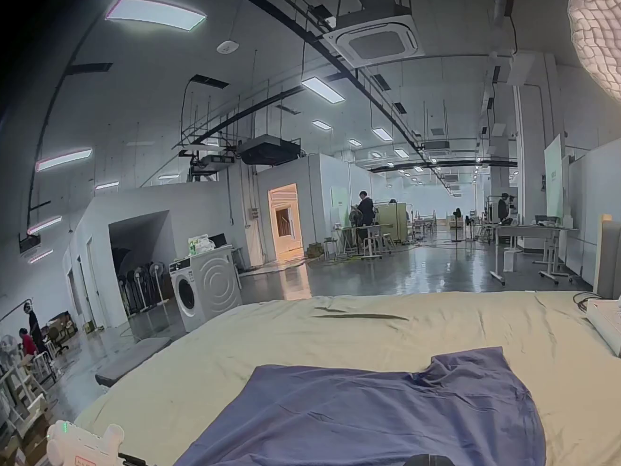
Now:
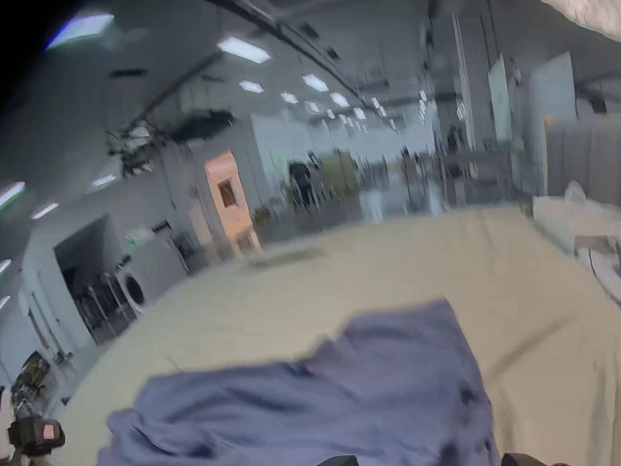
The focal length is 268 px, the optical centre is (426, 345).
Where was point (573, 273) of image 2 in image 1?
[617, 372]
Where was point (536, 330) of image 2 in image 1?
[590, 421]
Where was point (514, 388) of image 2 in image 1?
[575, 464]
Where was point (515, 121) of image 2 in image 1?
[566, 197]
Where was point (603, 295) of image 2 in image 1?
out of view
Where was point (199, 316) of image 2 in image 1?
[281, 353]
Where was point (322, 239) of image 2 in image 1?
[396, 301]
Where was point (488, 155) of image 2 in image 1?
[538, 229]
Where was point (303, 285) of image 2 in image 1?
[392, 349]
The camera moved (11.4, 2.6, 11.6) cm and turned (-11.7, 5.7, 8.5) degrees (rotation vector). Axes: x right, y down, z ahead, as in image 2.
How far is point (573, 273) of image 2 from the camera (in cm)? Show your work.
Same point in image 1: (617, 372)
Lens distortion: too large to triangulate
Depth ≈ 45.5 cm
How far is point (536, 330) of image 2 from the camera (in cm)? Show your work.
Same point in image 1: (590, 421)
Lens distortion: too large to triangulate
Depth ≈ 33.8 cm
